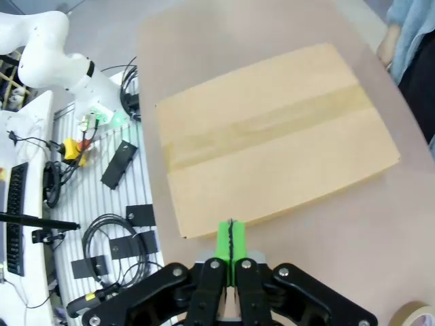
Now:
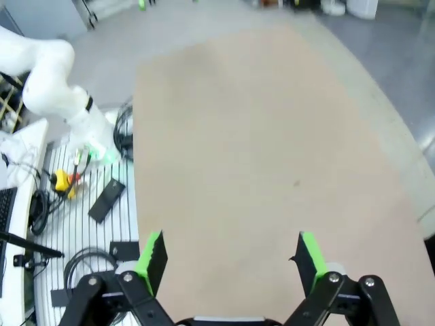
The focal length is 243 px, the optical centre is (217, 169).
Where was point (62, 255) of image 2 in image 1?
[78, 227]
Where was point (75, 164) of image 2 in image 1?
[83, 131]
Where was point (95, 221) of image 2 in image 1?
[109, 187]
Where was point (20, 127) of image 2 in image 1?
[28, 100]
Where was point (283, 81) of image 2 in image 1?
[297, 29]
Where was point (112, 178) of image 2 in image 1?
[123, 141]
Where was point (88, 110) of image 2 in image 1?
[90, 75]
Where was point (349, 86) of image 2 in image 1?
[363, 33]
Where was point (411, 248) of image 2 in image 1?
out of view
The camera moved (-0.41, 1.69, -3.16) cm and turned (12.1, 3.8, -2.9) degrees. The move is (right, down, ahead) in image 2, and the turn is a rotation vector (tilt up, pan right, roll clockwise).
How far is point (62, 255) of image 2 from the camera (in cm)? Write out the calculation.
Match in image 1: (78, 227)
Lens distortion: too large to triangulate
Estimated depth ≈ 56.2 cm
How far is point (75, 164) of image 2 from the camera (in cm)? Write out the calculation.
Match in image 1: (83, 131)
Lens distortion: too large to triangulate
Estimated depth ≈ 72.3 cm
